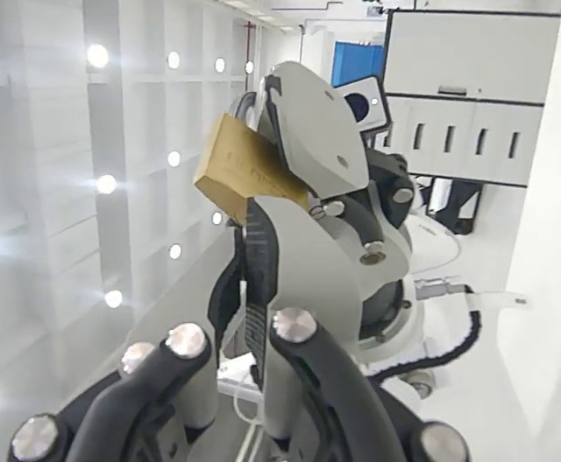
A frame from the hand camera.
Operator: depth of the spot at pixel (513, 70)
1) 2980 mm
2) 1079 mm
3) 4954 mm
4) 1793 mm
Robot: 4)
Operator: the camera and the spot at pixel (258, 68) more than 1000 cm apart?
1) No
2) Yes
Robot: 1)
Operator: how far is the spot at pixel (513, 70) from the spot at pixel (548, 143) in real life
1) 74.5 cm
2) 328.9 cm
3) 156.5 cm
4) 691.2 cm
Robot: 3)
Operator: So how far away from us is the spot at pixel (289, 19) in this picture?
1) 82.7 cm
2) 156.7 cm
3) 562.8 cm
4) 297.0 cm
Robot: 3)
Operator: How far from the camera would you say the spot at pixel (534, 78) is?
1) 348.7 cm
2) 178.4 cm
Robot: 2)
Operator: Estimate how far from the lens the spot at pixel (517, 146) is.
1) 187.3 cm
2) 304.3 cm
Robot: 1)
